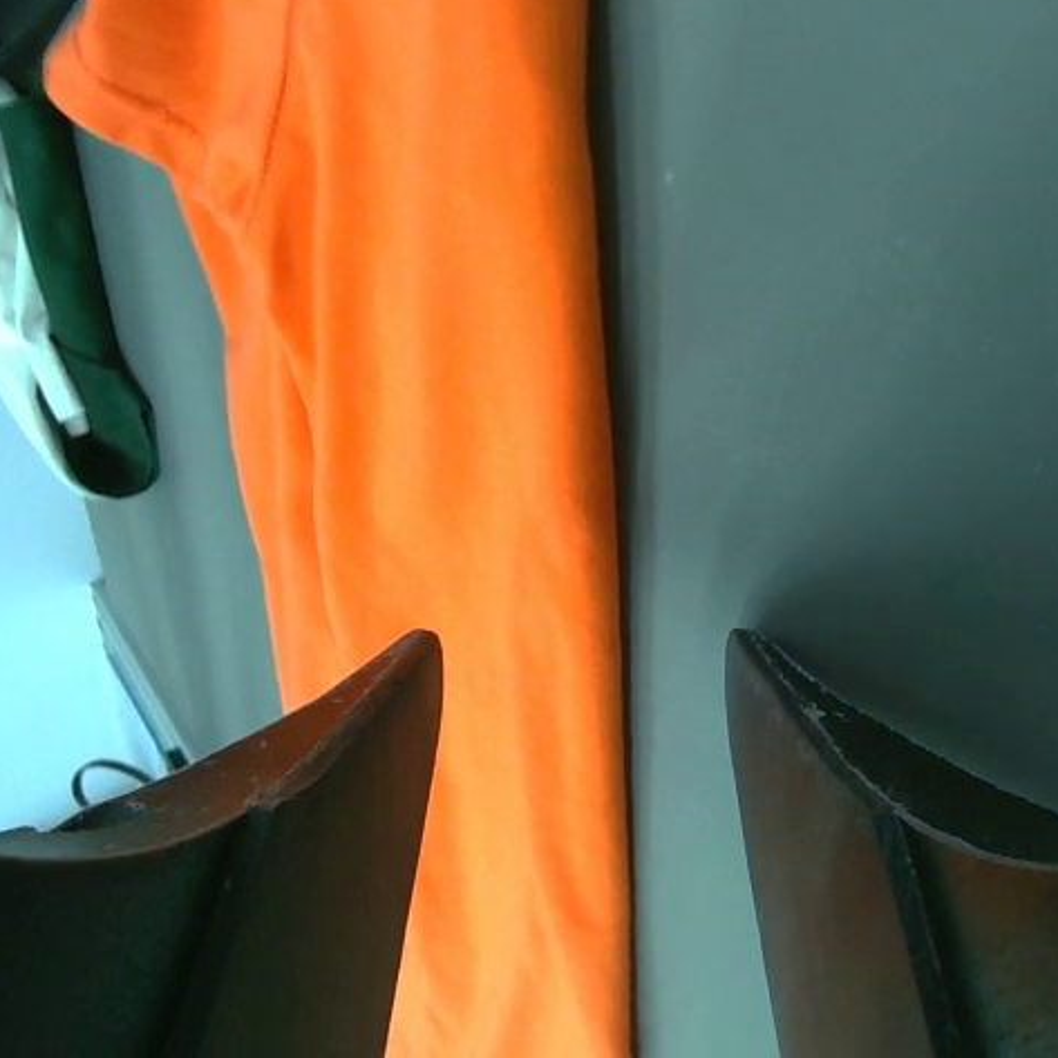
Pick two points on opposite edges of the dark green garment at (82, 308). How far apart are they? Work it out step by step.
Physical size: about 18.6 cm
Endpoints: (41, 96), (119, 496)
Apparent size = sqrt((119 - 41)^2 + (496 - 96)^2) = 408 px
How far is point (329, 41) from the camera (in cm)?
16.7
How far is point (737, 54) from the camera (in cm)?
11.6
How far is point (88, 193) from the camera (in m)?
0.389
